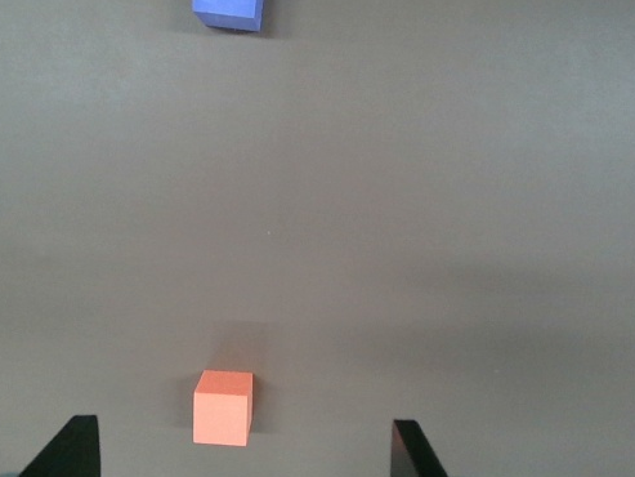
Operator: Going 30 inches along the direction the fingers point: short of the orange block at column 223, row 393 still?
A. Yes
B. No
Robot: B. No
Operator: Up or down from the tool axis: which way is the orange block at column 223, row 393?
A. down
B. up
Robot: A. down
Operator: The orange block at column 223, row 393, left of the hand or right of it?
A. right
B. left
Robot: B. left
